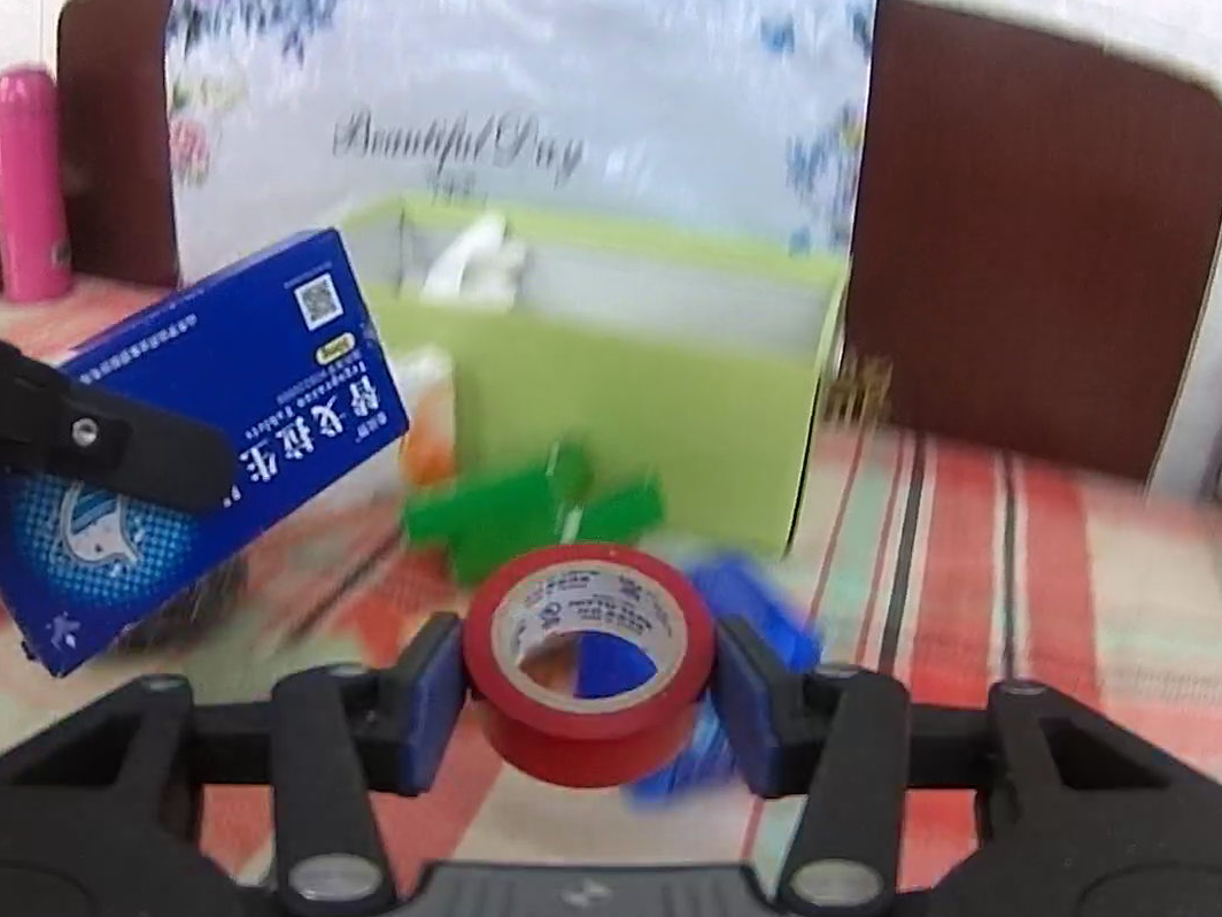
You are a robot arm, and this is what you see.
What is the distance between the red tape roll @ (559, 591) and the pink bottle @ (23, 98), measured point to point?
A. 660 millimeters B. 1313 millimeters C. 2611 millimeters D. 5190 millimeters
A.
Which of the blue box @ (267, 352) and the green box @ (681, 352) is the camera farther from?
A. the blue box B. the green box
B.
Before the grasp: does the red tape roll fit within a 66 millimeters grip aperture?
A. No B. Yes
B.
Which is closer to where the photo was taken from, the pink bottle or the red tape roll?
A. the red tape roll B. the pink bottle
A.
